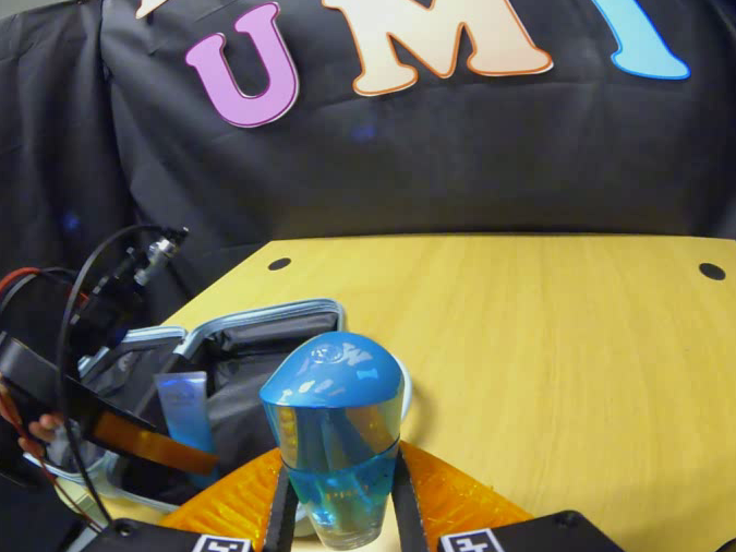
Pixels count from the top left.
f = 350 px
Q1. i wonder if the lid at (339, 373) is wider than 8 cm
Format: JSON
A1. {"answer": false}

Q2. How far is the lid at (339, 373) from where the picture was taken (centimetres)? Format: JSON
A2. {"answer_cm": 9.5}

